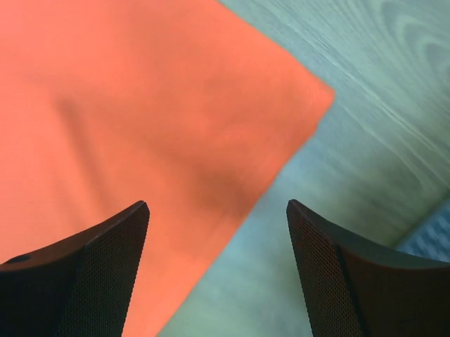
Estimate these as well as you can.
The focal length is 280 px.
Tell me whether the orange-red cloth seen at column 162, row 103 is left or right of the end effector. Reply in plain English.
With respect to the fingers, the orange-red cloth is located on the left.
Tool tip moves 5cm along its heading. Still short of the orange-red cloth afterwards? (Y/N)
Y
